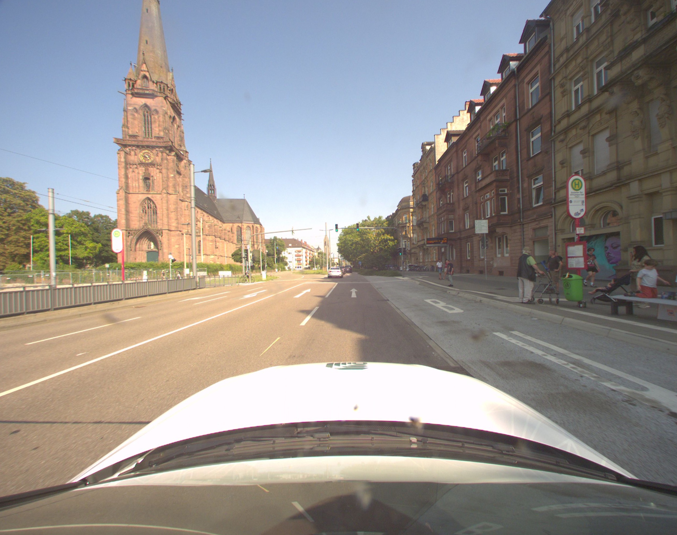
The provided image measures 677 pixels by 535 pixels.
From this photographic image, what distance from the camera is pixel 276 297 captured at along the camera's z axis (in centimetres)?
1256

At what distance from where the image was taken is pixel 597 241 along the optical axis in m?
14.5

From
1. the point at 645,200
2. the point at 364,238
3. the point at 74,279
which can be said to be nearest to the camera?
the point at 645,200

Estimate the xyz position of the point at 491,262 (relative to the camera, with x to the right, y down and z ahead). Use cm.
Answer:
(1388, -35, 2368)

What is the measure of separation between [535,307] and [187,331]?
908 cm

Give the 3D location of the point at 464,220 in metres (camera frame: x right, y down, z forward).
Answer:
(14.17, -5.29, 29.67)

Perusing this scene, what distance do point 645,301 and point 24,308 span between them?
17.2m

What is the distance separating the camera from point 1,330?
7.45 metres

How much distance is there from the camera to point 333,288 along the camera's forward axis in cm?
1744

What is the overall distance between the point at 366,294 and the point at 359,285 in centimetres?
657

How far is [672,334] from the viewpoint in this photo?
4.10 meters

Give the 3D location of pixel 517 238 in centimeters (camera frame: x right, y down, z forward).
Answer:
(1366, -211, 1985)

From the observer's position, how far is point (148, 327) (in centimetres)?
682

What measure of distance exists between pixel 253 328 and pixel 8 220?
216ft

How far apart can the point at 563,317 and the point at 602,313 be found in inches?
50.2

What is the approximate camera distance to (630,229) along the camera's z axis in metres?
11.8

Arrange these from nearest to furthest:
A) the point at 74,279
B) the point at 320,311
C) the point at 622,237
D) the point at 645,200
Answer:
the point at 320,311 < the point at 645,200 < the point at 622,237 < the point at 74,279

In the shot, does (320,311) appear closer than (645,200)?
Yes

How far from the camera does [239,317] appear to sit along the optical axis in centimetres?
785

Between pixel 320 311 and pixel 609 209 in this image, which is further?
pixel 609 209

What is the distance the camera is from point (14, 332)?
7.21m

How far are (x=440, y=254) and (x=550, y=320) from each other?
3370cm

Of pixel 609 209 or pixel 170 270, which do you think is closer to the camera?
pixel 609 209
